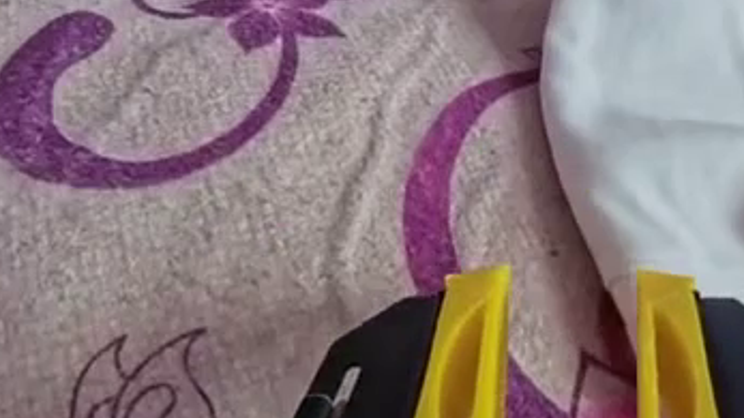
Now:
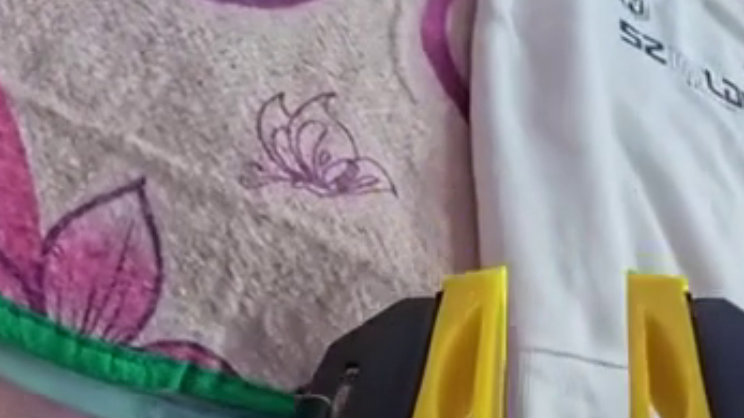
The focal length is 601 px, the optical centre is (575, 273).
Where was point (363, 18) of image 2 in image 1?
[301, 176]
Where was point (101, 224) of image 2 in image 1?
out of view
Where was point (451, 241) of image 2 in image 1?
out of view
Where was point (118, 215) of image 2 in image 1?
out of view
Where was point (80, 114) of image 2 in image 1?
out of view
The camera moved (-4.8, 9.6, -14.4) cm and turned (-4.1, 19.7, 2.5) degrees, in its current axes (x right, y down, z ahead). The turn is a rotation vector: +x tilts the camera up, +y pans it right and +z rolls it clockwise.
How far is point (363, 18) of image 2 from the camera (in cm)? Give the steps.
In image 1: (301, 176)
Lens distortion: too large to triangulate
Depth by eye ≈ 29.8 cm
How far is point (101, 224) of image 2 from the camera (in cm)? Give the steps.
In image 1: out of view, so can't triangulate
Depth by eye ≈ 18.0 cm
